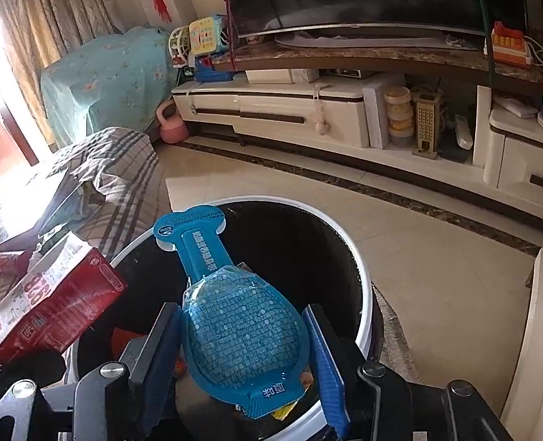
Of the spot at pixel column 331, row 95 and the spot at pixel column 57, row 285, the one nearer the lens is the spot at pixel column 57, row 285.
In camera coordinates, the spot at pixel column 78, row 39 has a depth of 187.0 centimetres.
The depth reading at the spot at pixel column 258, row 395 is 8.9 centimetres.
